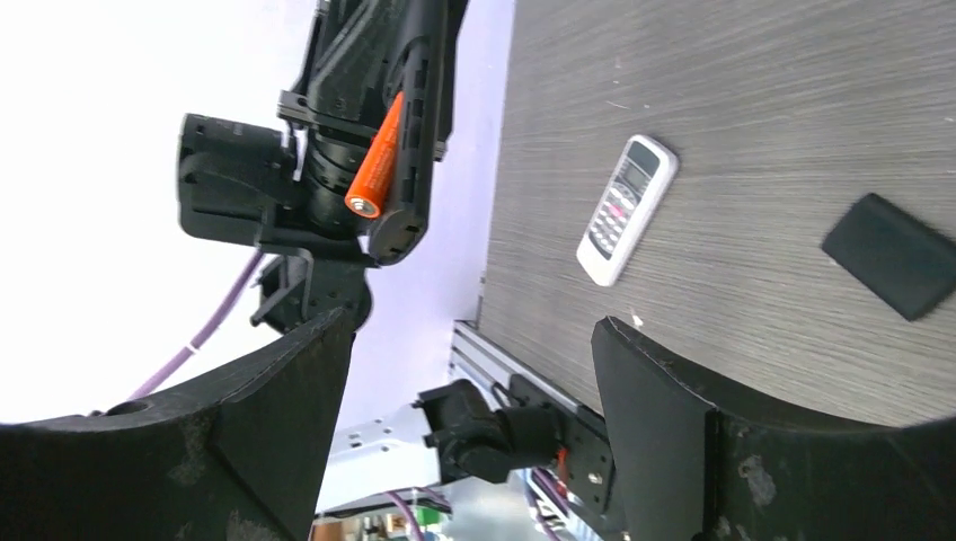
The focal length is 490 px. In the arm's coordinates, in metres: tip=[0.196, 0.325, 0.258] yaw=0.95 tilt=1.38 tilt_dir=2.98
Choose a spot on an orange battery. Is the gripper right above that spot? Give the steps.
Orange battery: at (366, 194)
Where the gripper would land: (914, 344)
Offset right in the picture: about 0.009 m (measured parallel to the ground, though from here the point appears left of the landing spot)
Offset up in the picture: about 0.035 m
Picture right, in the arm's axes = (cos(yaw), sin(yaw)) = (cos(0.95), sin(0.95)) = (0.582, 0.813)
Picture up, in the arm's axes = (-sin(yaw), cos(yaw)) = (-0.813, 0.582)
Move = offset right * picture right + offset up * picture up = 0.009 * (0.582, 0.813) + 0.035 * (-0.813, 0.582) = (-0.023, 0.028) m
New position = tip + move = (0.196, 0.325) + (-0.023, 0.028) = (0.173, 0.353) m
Length of the move = sqrt((-0.023)^2 + 0.028^2) = 0.036 m
Lined up (within 0.02 m)? 0.036 >= 0.02, so no
